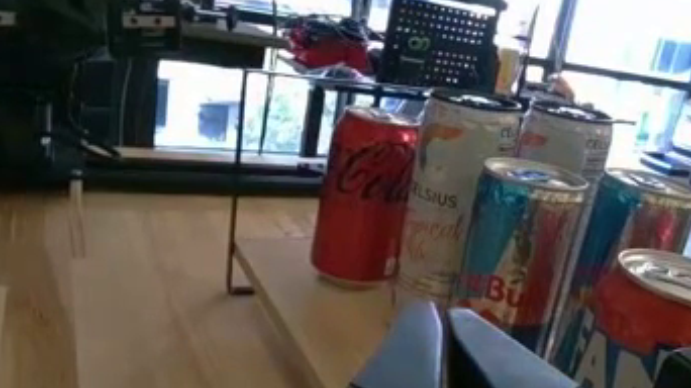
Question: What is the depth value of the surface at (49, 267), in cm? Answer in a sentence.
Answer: From the viewpoint of this photo, the surface at (49, 267) is 53.4 cm away.

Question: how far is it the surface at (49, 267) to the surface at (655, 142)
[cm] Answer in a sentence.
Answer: From the surface at (49, 267) to the surface at (655, 142) it is 511.2 cm.

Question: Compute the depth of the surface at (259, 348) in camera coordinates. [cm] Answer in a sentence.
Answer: The surface at (259, 348) lies at roughly 47.0 cm from the camera.

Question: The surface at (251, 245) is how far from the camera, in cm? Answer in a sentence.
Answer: The camera sees the surface at (251, 245) at a depth of 53.2 cm.

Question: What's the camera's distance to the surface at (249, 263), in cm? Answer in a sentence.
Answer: The distance between the lens and the surface at (249, 263) is 49.8 cm.

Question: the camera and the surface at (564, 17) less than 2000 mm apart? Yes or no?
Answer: no

